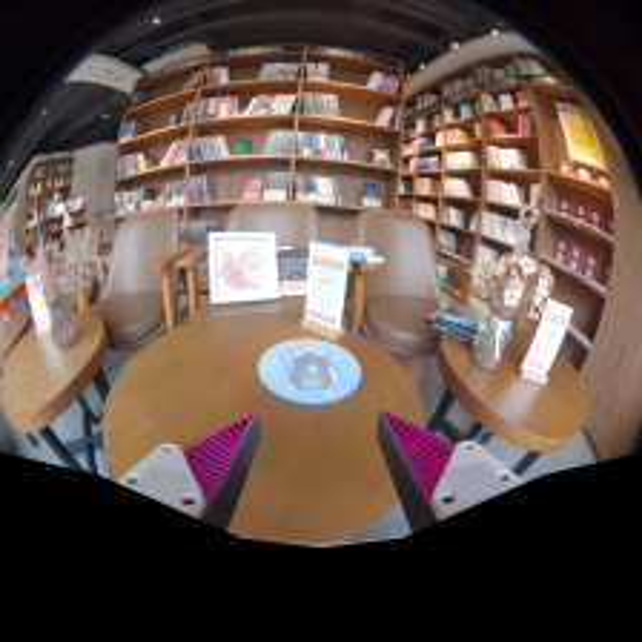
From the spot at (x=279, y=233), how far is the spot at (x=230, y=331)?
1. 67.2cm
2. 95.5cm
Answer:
1
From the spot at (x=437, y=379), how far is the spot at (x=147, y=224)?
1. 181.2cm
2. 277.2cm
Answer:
1
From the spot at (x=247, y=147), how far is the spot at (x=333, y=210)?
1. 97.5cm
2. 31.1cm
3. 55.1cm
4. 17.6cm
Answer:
1
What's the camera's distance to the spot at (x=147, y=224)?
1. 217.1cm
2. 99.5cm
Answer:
2
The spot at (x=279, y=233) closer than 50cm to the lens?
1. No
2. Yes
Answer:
1
